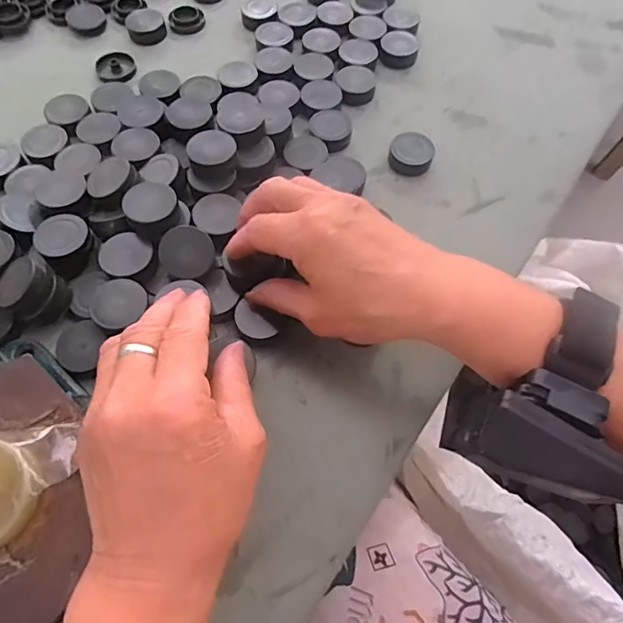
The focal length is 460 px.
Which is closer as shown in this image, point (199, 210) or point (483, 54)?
point (199, 210)

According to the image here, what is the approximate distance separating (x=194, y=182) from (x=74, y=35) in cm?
23.1

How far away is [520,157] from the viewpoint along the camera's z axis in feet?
1.186

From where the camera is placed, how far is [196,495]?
172 mm

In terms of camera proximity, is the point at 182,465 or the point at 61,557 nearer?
the point at 182,465

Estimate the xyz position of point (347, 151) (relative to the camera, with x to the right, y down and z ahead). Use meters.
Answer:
(0.028, -0.125, 0.361)

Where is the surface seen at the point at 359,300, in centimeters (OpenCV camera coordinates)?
(2.3, -0.5, 21.8)

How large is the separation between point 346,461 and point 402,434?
0.120 feet

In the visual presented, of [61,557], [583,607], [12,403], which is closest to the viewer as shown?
[61,557]

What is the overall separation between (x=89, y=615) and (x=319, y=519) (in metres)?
0.116

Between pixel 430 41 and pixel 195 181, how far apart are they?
0.873 ft

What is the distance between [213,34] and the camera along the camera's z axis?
16.46 inches

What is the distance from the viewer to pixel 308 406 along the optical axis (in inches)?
10.73

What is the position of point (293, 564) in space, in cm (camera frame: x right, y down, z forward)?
(-0.9, 12.9, 23.6)

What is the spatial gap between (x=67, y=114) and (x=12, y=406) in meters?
0.235

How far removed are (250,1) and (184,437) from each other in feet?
1.417

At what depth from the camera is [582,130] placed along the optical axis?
1.204ft

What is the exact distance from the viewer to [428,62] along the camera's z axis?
40.7 centimetres

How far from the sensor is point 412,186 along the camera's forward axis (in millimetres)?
346

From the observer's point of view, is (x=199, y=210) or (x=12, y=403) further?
(x=199, y=210)

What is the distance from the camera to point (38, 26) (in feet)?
1.372

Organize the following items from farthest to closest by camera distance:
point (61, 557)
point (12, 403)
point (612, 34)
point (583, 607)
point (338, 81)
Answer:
point (612, 34), point (338, 81), point (583, 607), point (12, 403), point (61, 557)

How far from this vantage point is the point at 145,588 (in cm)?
16.8
